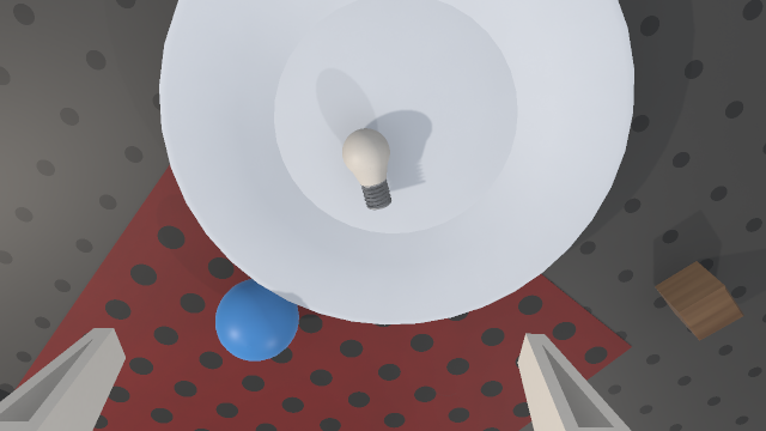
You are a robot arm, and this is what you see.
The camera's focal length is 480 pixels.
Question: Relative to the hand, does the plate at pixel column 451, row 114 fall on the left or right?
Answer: right

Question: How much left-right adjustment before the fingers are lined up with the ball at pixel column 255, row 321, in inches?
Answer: 1.8 left

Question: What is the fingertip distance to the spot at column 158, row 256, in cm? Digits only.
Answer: 17.6

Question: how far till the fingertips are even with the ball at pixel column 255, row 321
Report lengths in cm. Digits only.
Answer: 8.8

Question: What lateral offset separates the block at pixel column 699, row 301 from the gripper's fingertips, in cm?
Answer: 16.8 right

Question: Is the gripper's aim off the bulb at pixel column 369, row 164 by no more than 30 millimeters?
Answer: yes

